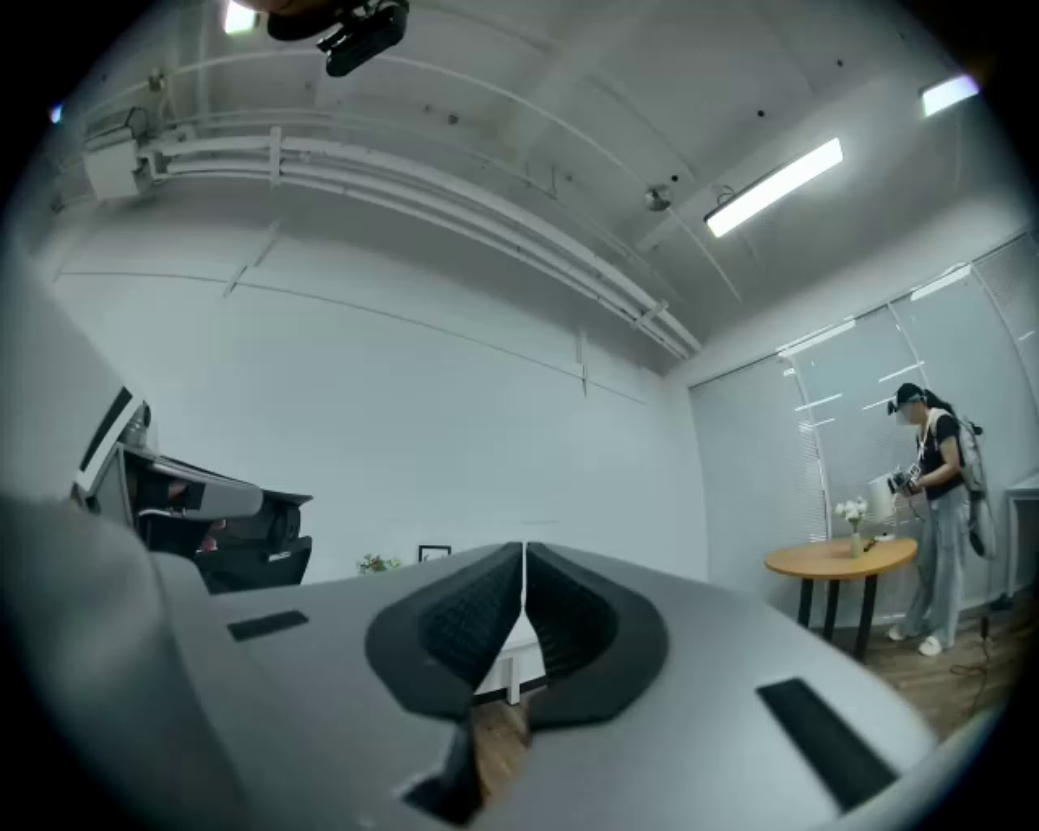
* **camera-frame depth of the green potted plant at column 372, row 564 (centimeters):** 80.4
